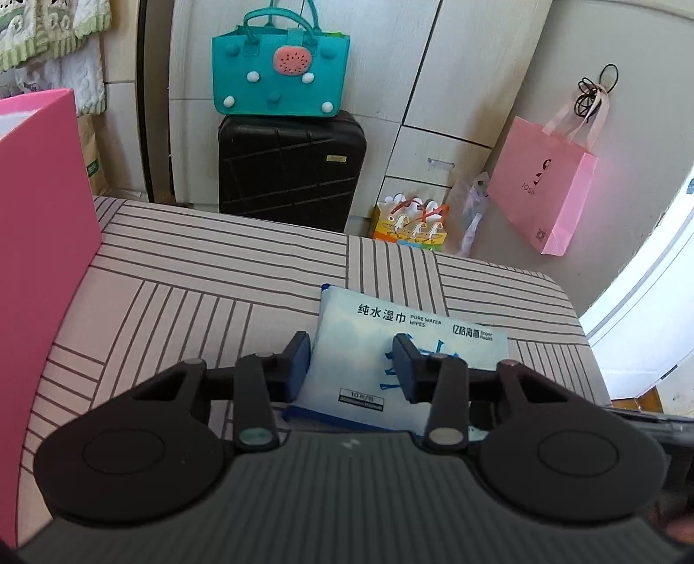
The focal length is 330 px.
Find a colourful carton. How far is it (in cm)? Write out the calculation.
Position in the image: (410, 223)
Edges: (375, 214), (443, 227)
Span in the image = √((443 - 375)² + (227 - 214)²) = 69 px
True span ≈ 23.8 cm
Depth = focal length · true span / span in the image = 330 · 23.8 / 69 = 113.8 cm
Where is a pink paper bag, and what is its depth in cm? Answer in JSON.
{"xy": [551, 178], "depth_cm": 62.5}
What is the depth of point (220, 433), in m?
0.123
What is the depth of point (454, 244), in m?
1.088
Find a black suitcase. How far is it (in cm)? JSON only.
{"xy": [290, 169], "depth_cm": 73.0}
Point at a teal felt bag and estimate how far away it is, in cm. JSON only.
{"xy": [279, 73], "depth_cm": 58.5}
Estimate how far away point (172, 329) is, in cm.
15.6
